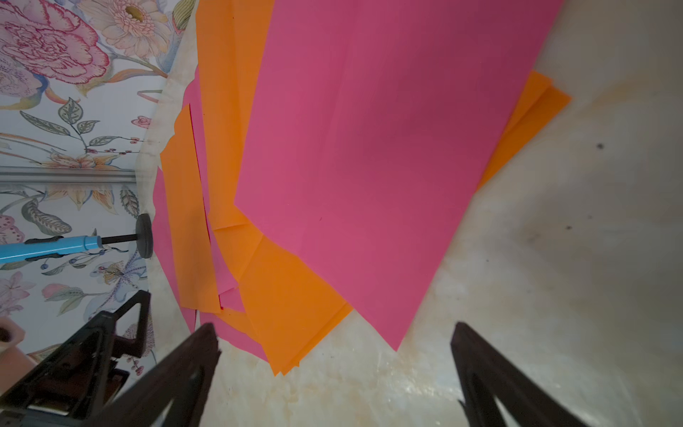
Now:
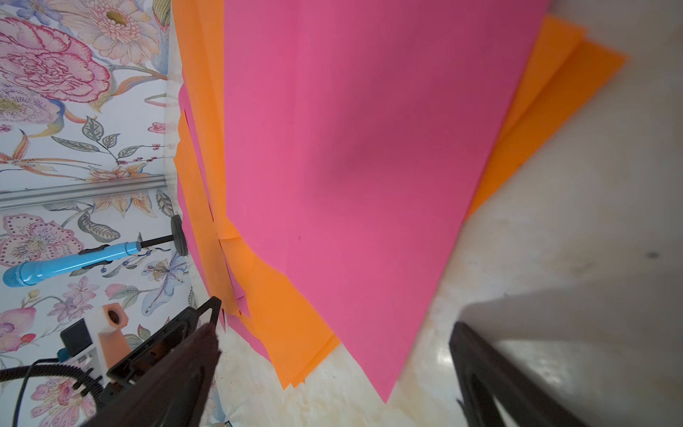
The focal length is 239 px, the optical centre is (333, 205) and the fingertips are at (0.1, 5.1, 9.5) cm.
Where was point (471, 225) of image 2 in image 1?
[467, 214]
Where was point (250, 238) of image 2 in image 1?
[260, 222]
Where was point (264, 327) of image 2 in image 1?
[258, 316]
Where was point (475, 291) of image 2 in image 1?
[465, 262]
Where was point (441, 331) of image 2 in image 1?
[438, 296]
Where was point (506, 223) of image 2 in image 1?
[490, 212]
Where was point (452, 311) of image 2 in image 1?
[448, 281]
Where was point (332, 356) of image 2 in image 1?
[332, 335]
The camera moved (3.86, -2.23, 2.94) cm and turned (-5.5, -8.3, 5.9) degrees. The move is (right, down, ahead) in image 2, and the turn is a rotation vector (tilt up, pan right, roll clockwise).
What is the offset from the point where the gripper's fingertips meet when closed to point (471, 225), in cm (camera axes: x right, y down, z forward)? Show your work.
Same point in image 1: (467, 214)
Lens distortion: small
Corrected for the turn = (467, 214) rotated by (5.5, 8.3, -5.9) degrees = (517, 174)
Shift in y = 174 − 225 = -51 px
Pixels from centre = 174 − 205 = -31 px
Depth = (focal length × move down − pixels from centre × move ahead) / shift = (239 × (-2.23) − (-31) × 2.94) / (-51) = (-532.97 − (-91.14)) / (-51) = -441.83 / (-51) = 8.7 cm
Right of the camera = (x − centre x) × depth / focal length = (471 − 333) × 8.7 / 239 = 5.0 cm
Down from the camera = (y − centre y) × depth / focal length = (225 − 205) × 8.7 / 239 = 0.7 cm
Offset = (right, down, depth) − fingertips = (5.0, 0.7, 8.7) − (0.1, 5.1, 9.5) = (4.9, -4.4, -0.8) cm
If I closed now, would that point be between the fingertips? no
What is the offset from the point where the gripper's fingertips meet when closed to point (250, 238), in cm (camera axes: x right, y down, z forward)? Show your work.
Same point in image 1: (260, 222)
Lens distortion: small
Corrected for the turn = (260, 222) rotated by (5.5, 8.3, -5.9) degrees = (298, 204)
Shift in x = 298 − 250 = 48 px
Pixels from centre = 298 − 333 = -35 px
Depth = (focal length × move right − pixels from centre × move ahead) / shift = (239 × 3.86 − (-35) × 2.94) / 48 = (922.54 − (-102.9)) / 48 = 1025.44 / 48 = 21.4 cm
Right of the camera ≈ -7.5 cm
Down from the camera ≈ 2.8 cm
Offset = (right, down, depth) − fingertips = (-7.5, 2.8, 21.4) − (0.1, 5.1, 9.5) = (-7.6, -2.3, 11.9) cm
If I closed now, would that point be between the fingertips? no
